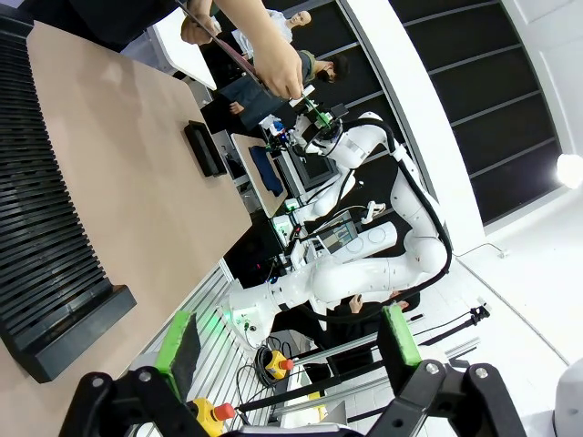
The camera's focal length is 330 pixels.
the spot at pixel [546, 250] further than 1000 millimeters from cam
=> Yes
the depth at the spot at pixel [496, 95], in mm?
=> 4272
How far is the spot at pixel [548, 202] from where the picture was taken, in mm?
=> 4405
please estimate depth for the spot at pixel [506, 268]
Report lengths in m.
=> 3.70
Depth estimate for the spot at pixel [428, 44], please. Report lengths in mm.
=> 4182
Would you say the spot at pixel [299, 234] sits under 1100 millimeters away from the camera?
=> No
